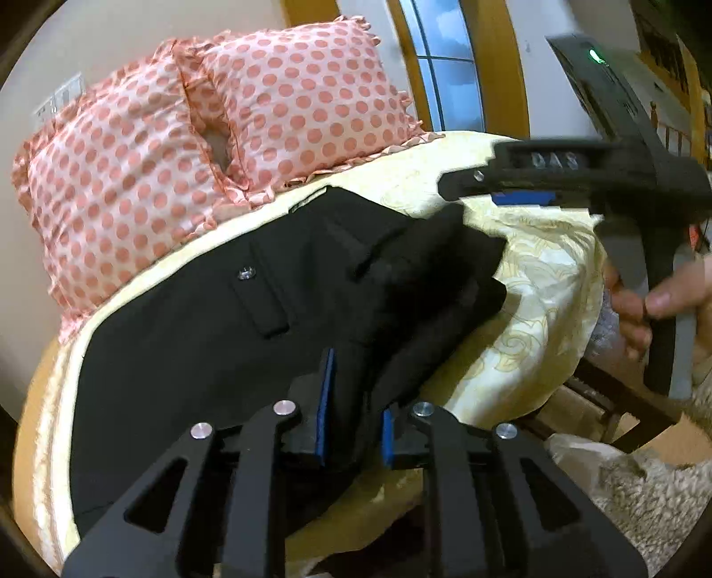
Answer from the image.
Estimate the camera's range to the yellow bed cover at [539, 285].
Approximately 15.0 cm
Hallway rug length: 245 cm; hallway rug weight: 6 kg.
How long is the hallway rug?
The hallway rug is 245 cm long.
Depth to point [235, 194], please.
Approximately 43.6 cm
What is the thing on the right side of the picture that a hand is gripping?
It is a black and grey hand-held gripper device with a small green light.
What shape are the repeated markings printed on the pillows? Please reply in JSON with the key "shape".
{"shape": "circle"}
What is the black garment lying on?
The black garment is lying on a pale yellow patterned cover.
